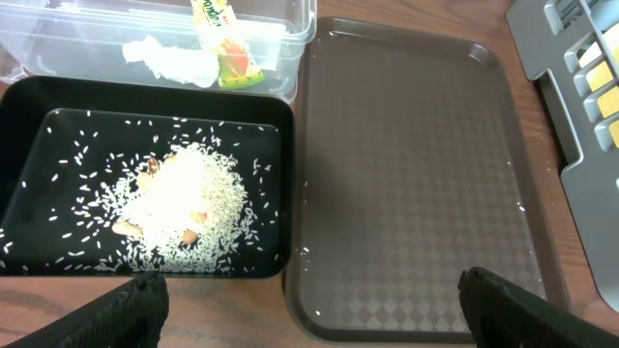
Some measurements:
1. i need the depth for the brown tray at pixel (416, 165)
I'd say 14.9 in.
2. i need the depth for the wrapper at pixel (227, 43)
I'd say 12.3 in.
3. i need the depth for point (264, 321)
I'd say 11.3 in.
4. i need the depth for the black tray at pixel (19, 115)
I'd say 11.8 in.
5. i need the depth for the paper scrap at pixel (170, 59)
I'd say 13.1 in.
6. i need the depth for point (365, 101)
I'd say 15.9 in.
